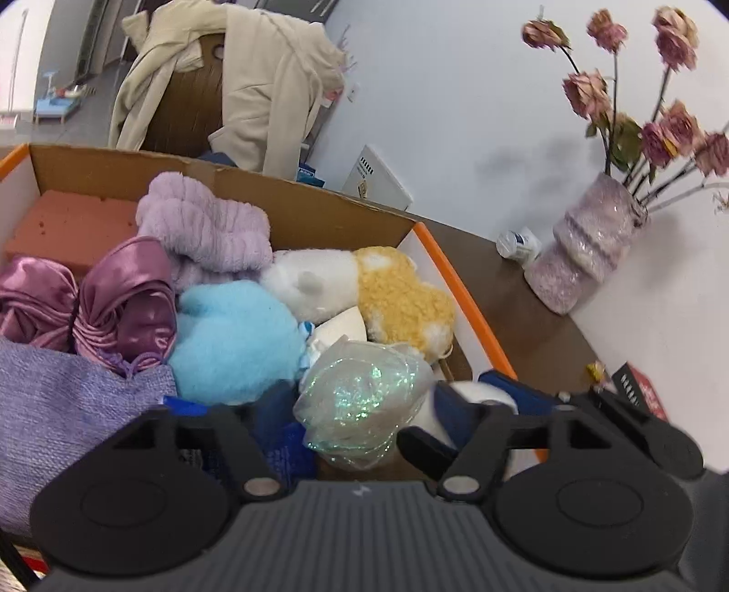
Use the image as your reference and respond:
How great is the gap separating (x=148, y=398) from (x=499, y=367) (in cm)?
18.8

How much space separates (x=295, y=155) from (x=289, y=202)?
2.074 feet

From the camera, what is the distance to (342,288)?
0.215m

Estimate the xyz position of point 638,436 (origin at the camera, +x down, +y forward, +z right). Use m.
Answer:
(0.062, 0.112, 0.130)

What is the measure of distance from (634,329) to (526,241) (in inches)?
10.05

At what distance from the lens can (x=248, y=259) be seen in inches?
8.01

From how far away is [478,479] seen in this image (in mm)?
61

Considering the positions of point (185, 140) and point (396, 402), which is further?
point (185, 140)

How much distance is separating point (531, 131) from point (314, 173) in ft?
3.893

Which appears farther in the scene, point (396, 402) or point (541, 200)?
point (541, 200)

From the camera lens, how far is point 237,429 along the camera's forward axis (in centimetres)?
8.2

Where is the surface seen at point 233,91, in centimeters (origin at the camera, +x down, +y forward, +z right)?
(-48.8, 63.1, -30.0)

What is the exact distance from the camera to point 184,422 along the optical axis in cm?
8.2

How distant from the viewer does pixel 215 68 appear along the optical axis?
59.5 cm

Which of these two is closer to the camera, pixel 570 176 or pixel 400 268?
pixel 400 268

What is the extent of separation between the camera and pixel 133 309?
0.124 meters

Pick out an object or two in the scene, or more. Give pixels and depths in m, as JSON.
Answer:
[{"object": "vase", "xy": [588, 246], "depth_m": 0.428}, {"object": "cardboard box", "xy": [292, 214], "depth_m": 0.243}]

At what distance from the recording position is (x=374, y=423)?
12.8 centimetres
